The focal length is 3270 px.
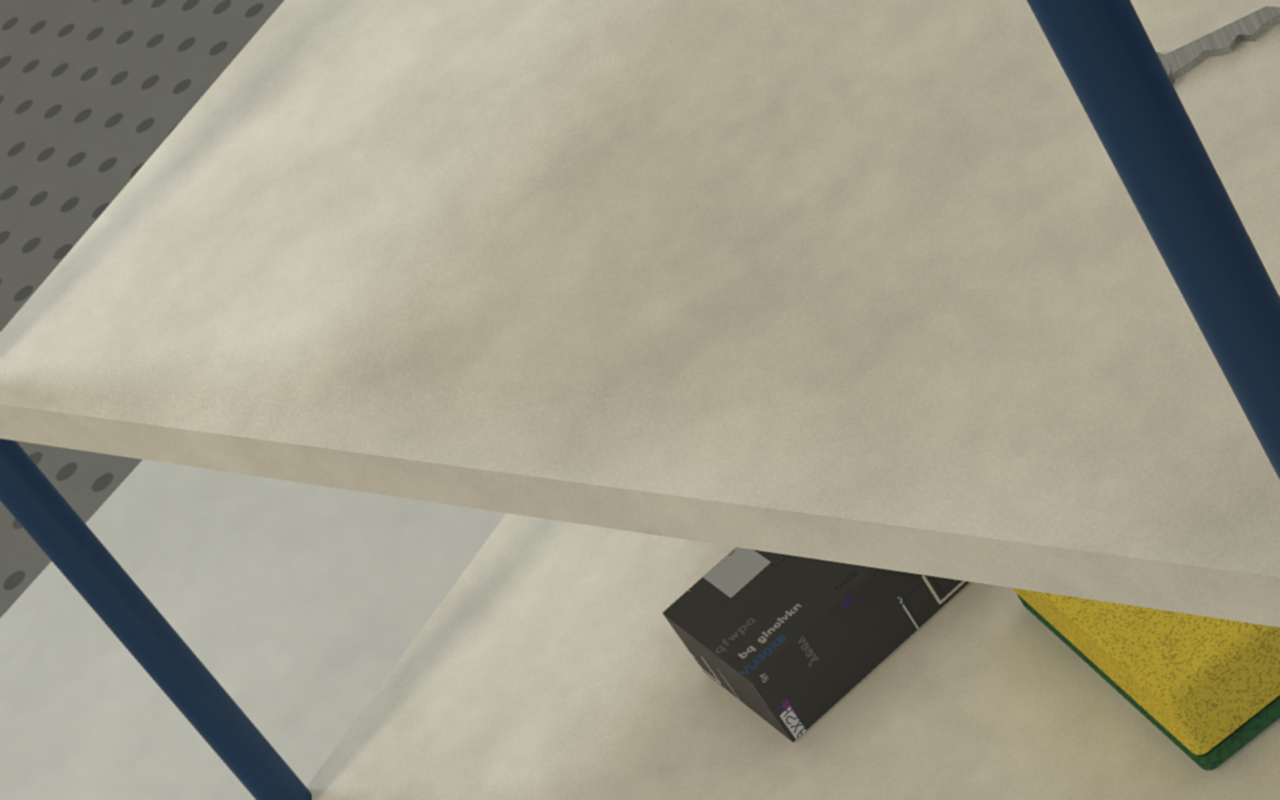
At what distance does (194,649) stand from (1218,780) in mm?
450

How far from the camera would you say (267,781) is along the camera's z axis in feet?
3.504

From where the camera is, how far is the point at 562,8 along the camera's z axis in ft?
3.158

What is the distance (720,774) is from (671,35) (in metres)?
0.229

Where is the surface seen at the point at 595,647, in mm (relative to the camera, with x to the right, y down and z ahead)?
(-15, 81, 1068)

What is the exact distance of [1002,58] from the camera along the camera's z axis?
83.2cm

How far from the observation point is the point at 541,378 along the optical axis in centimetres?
82.9

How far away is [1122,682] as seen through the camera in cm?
91.9

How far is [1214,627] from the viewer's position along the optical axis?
89.1cm

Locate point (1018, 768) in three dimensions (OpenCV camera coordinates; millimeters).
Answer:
(108, 105, 935)

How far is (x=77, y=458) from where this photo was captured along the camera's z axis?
8.889 ft

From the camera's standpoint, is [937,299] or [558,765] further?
[558,765]

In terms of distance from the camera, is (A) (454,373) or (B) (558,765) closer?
(A) (454,373)

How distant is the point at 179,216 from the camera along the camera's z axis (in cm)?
98.5

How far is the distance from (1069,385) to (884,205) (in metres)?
0.102

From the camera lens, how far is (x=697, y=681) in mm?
1031

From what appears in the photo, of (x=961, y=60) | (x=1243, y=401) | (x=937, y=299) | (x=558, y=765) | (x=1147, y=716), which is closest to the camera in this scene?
(x=1243, y=401)

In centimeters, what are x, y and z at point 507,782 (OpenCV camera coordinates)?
(-4.2, 12.2, 104.0)

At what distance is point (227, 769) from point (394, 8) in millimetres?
291

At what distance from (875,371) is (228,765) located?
1.236 feet

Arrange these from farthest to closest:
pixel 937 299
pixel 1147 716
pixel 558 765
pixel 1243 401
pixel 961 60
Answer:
pixel 558 765, pixel 1147 716, pixel 961 60, pixel 937 299, pixel 1243 401

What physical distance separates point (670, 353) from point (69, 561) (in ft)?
0.905

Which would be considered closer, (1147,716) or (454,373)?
(454,373)
